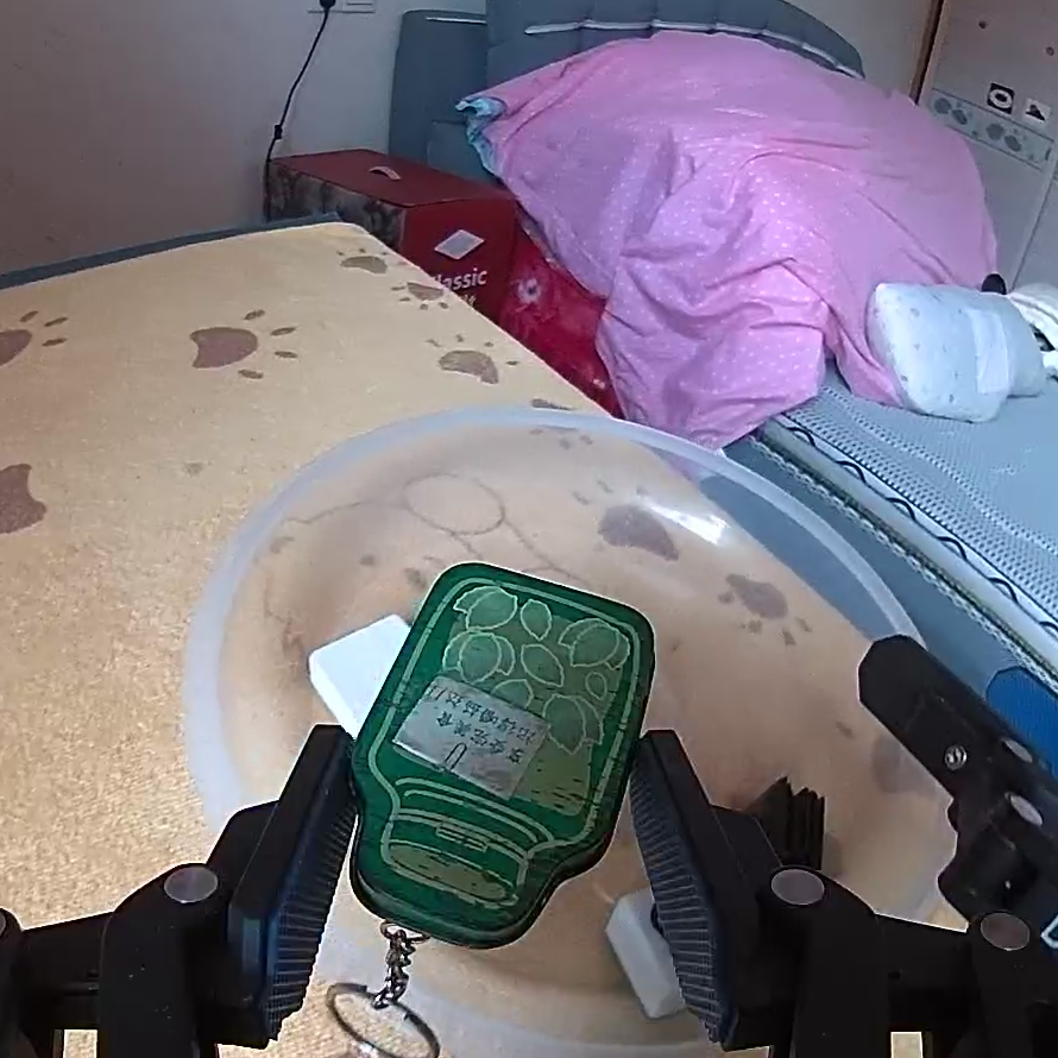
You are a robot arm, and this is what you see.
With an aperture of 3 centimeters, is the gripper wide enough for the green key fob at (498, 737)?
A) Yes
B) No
B)

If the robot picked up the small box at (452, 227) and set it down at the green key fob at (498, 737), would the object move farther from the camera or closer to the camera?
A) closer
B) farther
A)

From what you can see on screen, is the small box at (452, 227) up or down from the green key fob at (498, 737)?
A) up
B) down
A)

